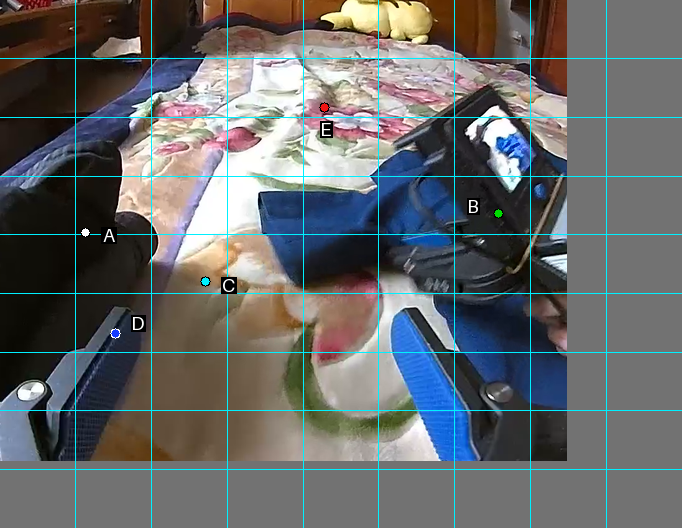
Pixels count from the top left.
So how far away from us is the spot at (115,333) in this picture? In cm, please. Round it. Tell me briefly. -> It's about 10 centimeters away.
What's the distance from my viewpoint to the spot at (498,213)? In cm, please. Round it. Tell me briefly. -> 18 centimeters, roughly.
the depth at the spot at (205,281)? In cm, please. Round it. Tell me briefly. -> That's 29 centimeters.
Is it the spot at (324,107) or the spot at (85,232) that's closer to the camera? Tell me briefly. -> The spot at (85,232), it seems.
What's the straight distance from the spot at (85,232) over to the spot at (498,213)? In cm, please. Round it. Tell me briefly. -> approx 23 centimeters
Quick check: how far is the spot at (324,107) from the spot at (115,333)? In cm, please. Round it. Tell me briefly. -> Roughly 63 centimeters in a straight line.
